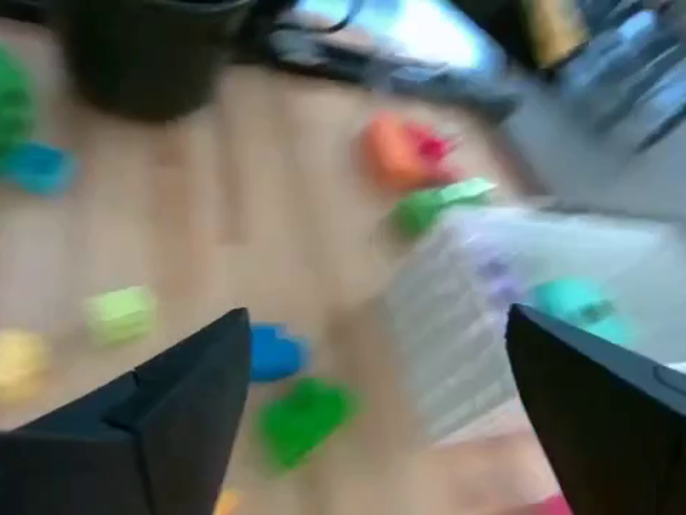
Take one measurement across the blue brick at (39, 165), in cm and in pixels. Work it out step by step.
Physical span ≈ 3.8 cm
Edges: (30, 192), (46, 146)
Span in pixels = √((46 − 30)² + (192 − 146)²) = 49 px
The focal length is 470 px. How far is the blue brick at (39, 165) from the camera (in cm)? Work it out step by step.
Depth = focal length × physical span ÷ span in pixels = 470 × 3.8 ÷ 49 = 36.4 cm
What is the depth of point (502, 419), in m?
0.322
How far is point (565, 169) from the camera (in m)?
2.793
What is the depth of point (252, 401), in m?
0.328
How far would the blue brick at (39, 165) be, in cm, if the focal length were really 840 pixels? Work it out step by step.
Depth = focal length × physical span ÷ span in pixels = 840 × 3.8 ÷ 49 = 65.1 cm
